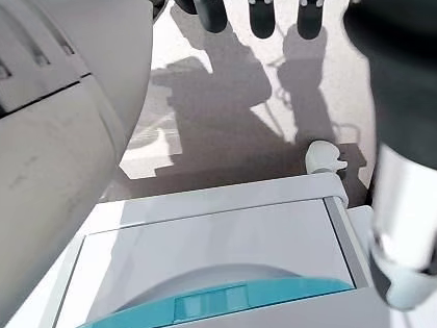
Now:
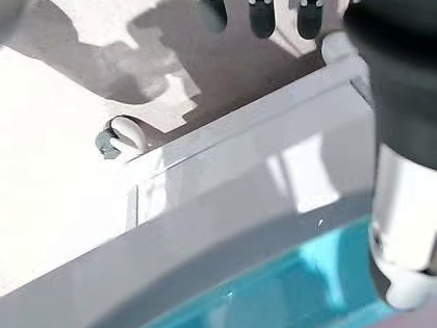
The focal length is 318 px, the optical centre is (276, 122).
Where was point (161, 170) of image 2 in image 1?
[116, 226]
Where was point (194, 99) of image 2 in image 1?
[173, 157]
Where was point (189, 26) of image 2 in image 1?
[197, 96]
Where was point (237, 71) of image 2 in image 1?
[225, 146]
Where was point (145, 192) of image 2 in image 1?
[89, 245]
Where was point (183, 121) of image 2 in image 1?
[153, 173]
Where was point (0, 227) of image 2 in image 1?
out of view
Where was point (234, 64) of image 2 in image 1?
[225, 139]
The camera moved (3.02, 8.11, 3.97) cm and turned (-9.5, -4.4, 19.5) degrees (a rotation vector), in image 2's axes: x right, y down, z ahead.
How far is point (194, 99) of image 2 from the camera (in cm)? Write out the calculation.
Same point in image 1: (173, 157)
Lens distortion: small
Corrected for the turn = (173, 157) rotated by (9.5, 4.4, -19.5) degrees = (208, 132)
Shift in y = 132 − 99 = 33 px
Pixels from centre = 132 − 122 = 10 px
Depth = (focal length × move down − pixels from centre × move ahead) ÷ shift = (318 × 8.11 − 10 × 3.97) ÷ 33 = (2578.98 − 39.7) ÷ 33 = 2539.28 ÷ 33 = 76.9 cm
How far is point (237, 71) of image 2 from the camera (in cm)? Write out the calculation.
Same point in image 1: (225, 146)
Lens distortion: small
Corrected for the turn = (225, 146) rotated by (9.5, 4.4, -19.5) degrees = (251, 106)
Shift in y = 106 − 71 = 35 px
Pixels from centre = 106 − 122 = -16 px
Depth = (focal length × move down − pixels from centre × move ahead) ÷ shift = (318 × 8.11 − (-16) × 3.97) ÷ 35 = (2578.98 − (-63.52)) ÷ 35 = 2642.5 ÷ 35 = 75.5 cm
